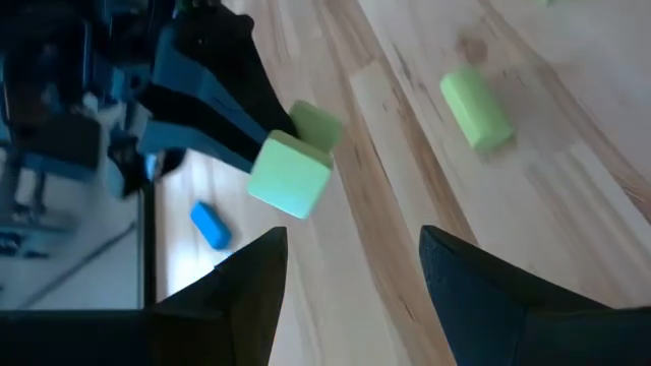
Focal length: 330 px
* **closer one (pixel (589, 112), the held block at (290, 176)):** the held block at (290, 176)
* **closer one (pixel (58, 184), pixel (171, 289)):** pixel (171, 289)
* **closer one (pixel (282, 320), pixel (63, 267)):** pixel (282, 320)
* **closer one (pixel (540, 262), pixel (334, 63)):** pixel (540, 262)
* **3D distance between the held block at (290, 176) and pixel (58, 184):** 408.0 centimeters
* **Euclidean pixel (334, 63)–pixel (282, 320):** 27.5 centimeters
* **pixel (63, 267) → pixel (540, 262) length:** 381.6 centimeters
* **measured distance pixel (171, 289) to pixel (589, 112):** 47.7 centimeters
